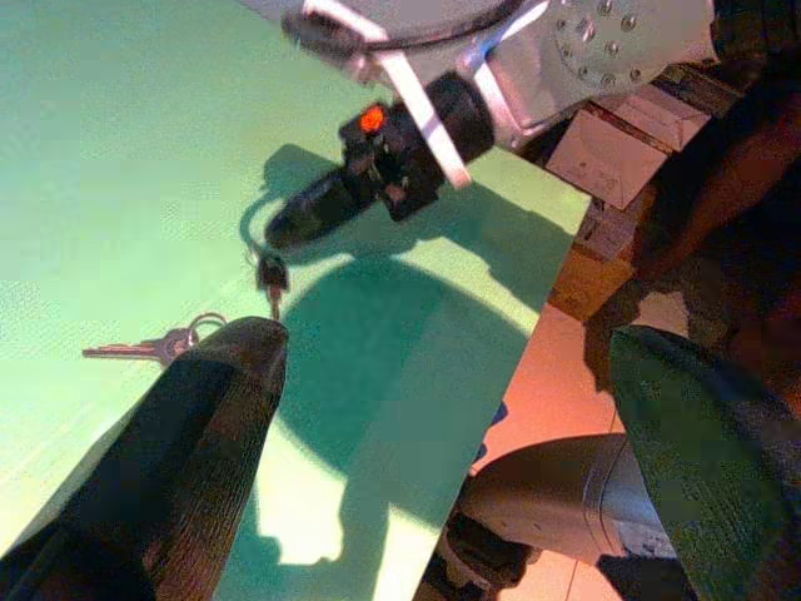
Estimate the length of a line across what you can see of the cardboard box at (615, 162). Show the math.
True span: about 16.6 cm
Opposite edges: (564, 134), (649, 181)
Apparent span = sqrt((649 - 564)^2 + (181 - 134)^2) = 97 px
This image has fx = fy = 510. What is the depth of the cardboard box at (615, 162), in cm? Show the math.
Distance from the camera = focal length * true span / apparent span = 510 * 16.6 / 97 = 87.3 cm
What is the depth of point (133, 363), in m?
0.243
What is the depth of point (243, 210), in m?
0.319
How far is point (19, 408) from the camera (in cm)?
21.8
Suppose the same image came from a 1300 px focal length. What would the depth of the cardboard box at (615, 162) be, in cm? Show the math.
Distance from the camera = focal length * true span / apparent span = 1300 * 16.6 / 97 = 222.5 cm
